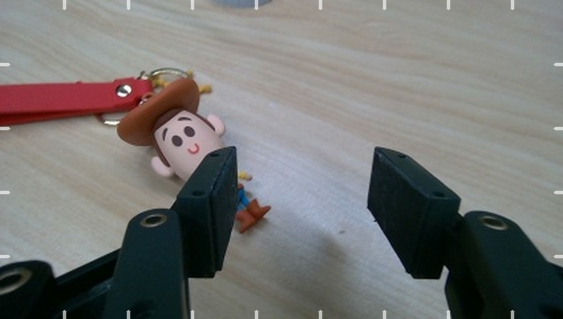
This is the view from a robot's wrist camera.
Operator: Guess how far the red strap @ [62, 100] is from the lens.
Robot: 0.142 meters
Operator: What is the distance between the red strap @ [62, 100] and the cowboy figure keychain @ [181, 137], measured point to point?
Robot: 0.075 meters
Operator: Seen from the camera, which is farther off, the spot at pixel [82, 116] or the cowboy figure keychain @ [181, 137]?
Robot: the spot at pixel [82, 116]
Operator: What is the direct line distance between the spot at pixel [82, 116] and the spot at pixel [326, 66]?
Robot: 0.141 meters
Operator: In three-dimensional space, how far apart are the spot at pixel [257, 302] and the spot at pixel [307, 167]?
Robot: 0.064 meters
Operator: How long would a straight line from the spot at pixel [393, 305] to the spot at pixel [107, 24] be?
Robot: 0.230 meters
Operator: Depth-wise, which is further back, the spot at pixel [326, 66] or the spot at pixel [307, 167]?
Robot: the spot at pixel [326, 66]
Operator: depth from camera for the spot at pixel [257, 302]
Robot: 0.109 meters
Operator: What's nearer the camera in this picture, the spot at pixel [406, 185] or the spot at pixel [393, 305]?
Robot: the spot at pixel [406, 185]
